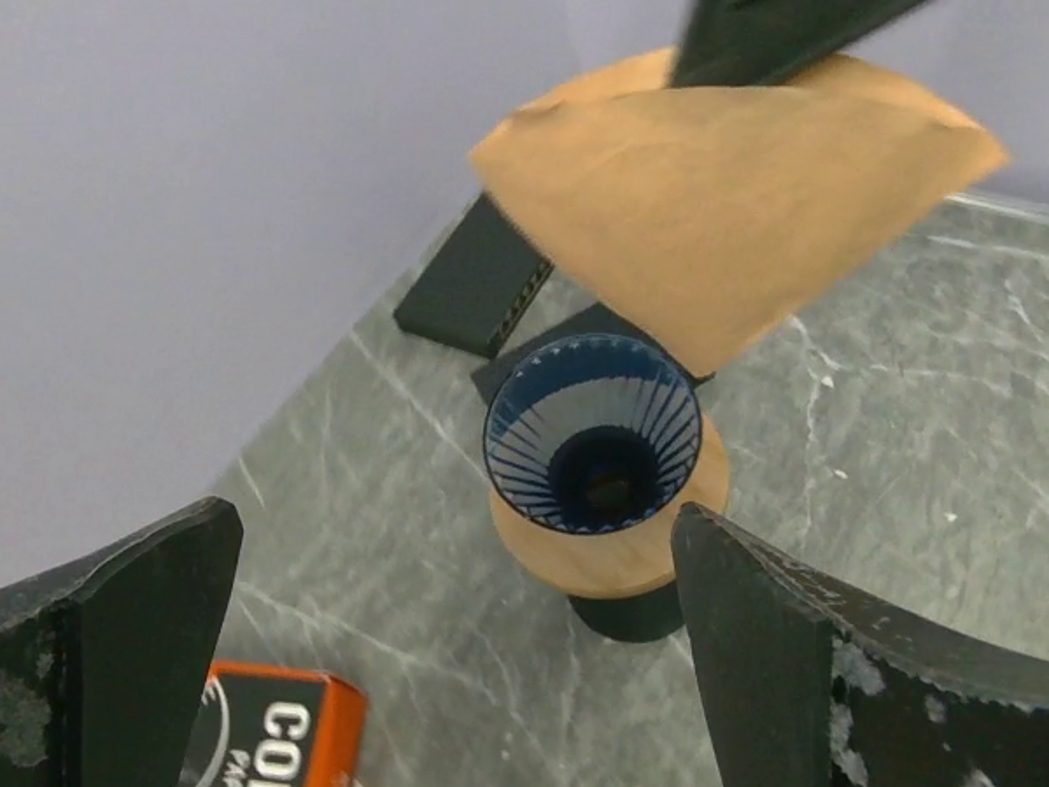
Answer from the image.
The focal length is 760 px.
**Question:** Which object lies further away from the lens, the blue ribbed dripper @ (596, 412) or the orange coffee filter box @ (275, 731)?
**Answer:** My answer is the orange coffee filter box.

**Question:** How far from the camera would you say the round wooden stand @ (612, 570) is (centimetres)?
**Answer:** That's 35.2 cm.

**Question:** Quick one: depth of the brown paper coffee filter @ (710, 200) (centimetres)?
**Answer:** Around 20.9 cm.

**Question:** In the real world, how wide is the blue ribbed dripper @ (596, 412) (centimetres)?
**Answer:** Around 9.5 cm across.

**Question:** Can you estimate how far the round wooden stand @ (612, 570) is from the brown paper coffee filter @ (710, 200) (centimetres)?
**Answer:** Close to 19.3 cm.

